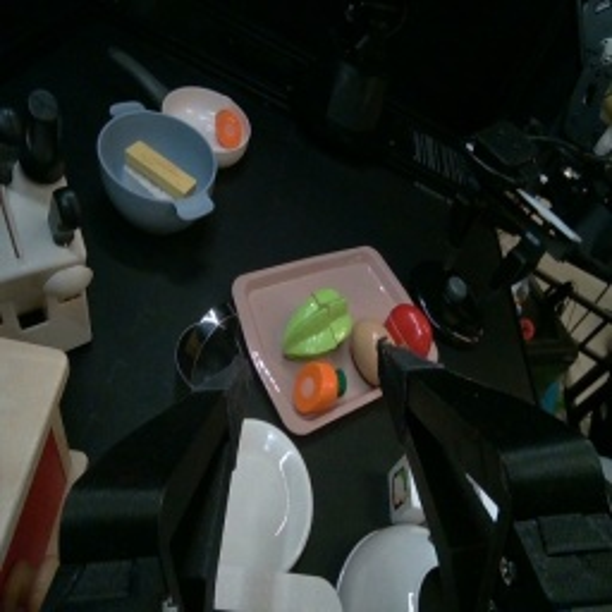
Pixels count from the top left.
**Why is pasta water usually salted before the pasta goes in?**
Salting the water seasons the pasta as it cooks.

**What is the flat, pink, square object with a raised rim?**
A tray

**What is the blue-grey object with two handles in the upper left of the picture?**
It is a bowl.

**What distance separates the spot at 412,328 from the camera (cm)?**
44.9 cm

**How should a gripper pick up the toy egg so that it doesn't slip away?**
Gently, around its middle

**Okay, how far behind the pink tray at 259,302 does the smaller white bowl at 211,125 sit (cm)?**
14.1 cm

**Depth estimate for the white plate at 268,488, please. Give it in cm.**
33.5 cm

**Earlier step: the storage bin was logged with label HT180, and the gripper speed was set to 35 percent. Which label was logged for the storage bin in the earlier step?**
The storage bin was logged with label HT180.

